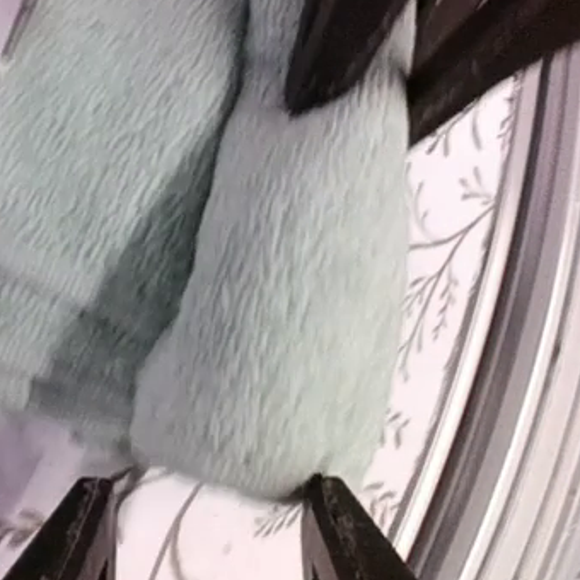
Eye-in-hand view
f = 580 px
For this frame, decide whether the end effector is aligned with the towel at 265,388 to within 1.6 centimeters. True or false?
false
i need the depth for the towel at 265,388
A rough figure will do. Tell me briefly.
Roughly 9 centimeters.
